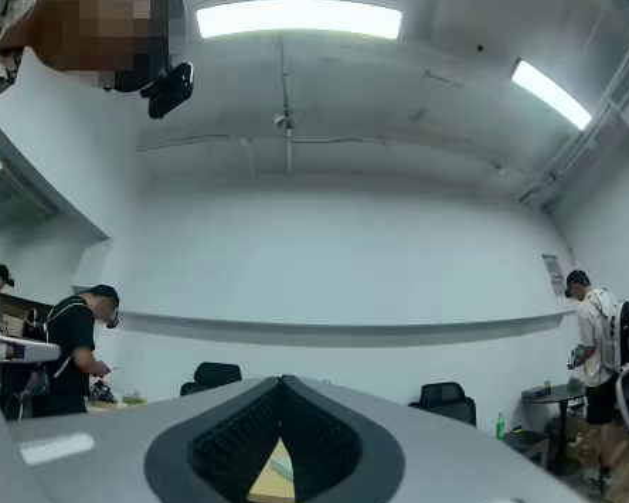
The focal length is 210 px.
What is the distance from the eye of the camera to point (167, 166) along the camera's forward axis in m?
2.04

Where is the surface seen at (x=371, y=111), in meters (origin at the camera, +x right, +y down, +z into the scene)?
(0.576, -1.351, 1.903)

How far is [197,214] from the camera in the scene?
189.6 cm

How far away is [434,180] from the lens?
94.20 inches

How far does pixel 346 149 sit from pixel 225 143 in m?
1.19

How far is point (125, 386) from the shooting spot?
1172mm

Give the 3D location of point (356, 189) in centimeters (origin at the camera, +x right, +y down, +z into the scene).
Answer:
(43.3, -64.1, 219.4)

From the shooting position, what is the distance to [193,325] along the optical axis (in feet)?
5.00

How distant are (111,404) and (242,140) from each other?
7.355 ft

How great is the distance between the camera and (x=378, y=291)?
1668mm

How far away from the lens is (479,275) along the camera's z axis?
1828 millimetres

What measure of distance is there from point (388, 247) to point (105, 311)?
218.8 centimetres

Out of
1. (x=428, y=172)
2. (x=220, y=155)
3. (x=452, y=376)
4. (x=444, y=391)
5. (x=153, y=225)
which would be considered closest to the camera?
(x=444, y=391)

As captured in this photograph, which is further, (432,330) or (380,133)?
(380,133)

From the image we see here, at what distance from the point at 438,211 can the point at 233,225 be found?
6.818 ft

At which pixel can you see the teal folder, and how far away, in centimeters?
(281, 464), 60.0 centimeters

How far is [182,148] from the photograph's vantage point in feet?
6.17

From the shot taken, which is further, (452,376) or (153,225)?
(153,225)
